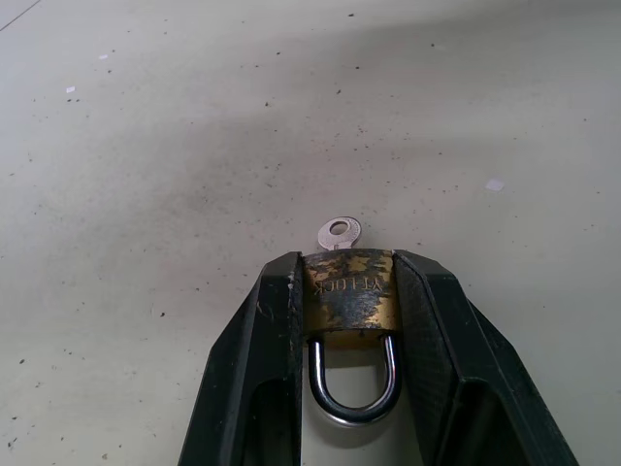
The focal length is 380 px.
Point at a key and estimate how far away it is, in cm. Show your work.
Pixel: (341, 234)
Edge pixels: (317, 235), (361, 230)
Size in the image = √((361 − 317)² + (235 − 230)²) = 44 px
Actual size ≈ 1.3 cm
Depth = focal length × actual size / size in the image = 380 × 1.3 / 44 = 11.2 cm
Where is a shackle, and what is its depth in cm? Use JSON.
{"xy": [352, 384], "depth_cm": 8.9}
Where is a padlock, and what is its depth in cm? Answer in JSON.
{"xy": [350, 302], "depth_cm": 8.9}
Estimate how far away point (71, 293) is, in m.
0.116
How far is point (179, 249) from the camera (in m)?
0.121
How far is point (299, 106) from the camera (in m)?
0.154
